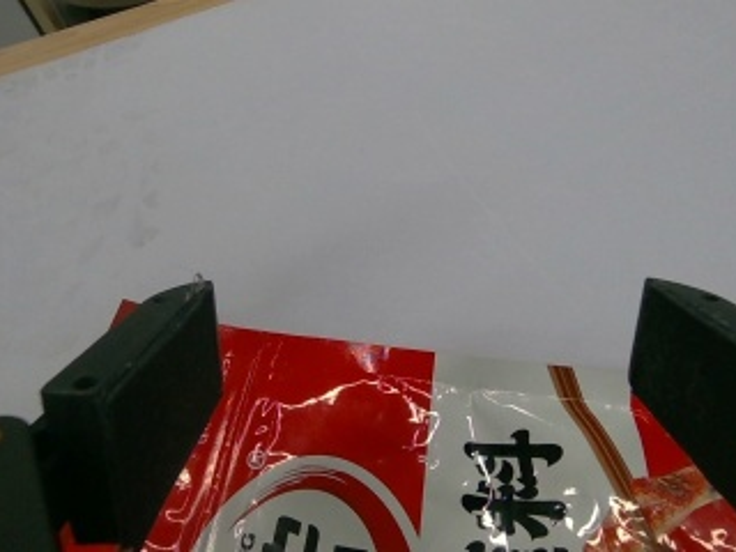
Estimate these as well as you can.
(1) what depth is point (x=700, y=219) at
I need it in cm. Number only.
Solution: 19.8
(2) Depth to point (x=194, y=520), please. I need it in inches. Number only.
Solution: 5.3
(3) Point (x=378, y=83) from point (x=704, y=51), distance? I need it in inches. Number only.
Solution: 7.0
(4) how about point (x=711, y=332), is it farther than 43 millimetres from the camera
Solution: Yes
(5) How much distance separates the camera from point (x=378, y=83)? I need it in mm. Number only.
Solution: 271
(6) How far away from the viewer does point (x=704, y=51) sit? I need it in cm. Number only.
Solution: 26.6
